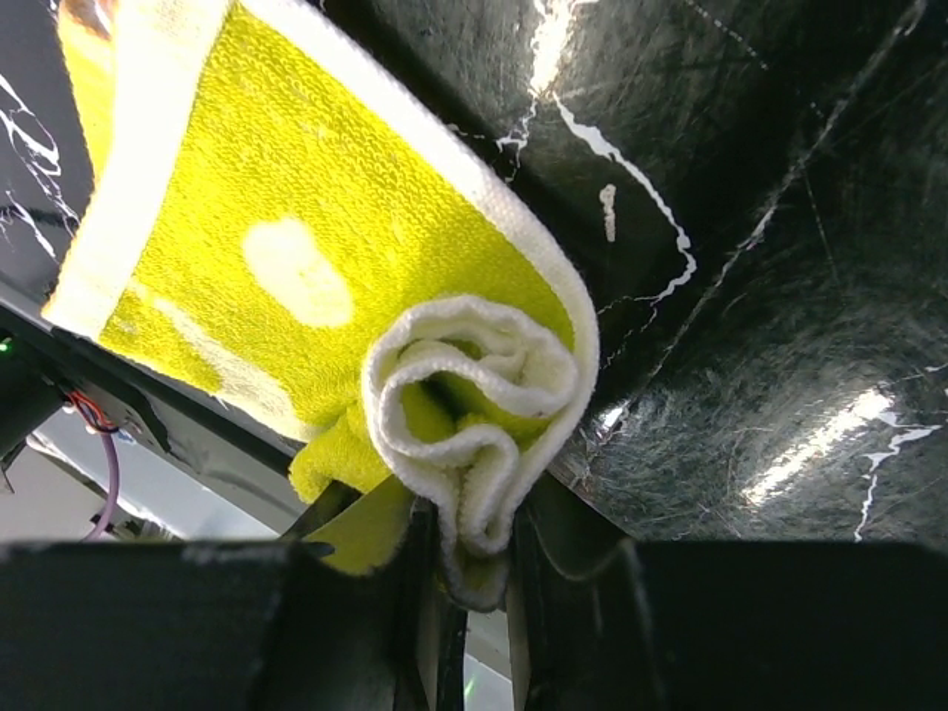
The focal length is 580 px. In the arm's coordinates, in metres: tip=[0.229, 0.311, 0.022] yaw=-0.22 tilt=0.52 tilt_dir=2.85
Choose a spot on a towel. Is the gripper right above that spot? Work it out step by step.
Towel: at (294, 245)
Where the gripper would land: (499, 398)
Gap right in the picture ≈ -0.045 m
Gap up in the picture ≈ 0.045 m
Picture right, in the arm's axes = (cos(yaw), sin(yaw)) = (cos(-0.22), sin(-0.22)) = (0.976, -0.218)
Picture up, in the arm's axes = (-sin(yaw), cos(yaw)) = (0.218, 0.976)
Move = gap right × picture right + gap up × picture up = -0.045 × (0.976, -0.218) + 0.045 × (0.218, 0.976) = (-0.034, 0.054) m
Goal = tip + move = (0.229, 0.311) + (-0.034, 0.054) = (0.195, 0.365) m
Distance to move = √((-0.034)² + 0.054²) = 0.064 m
Lined up (within 0.02 m)? 0.064 ≥ 0.02, so no
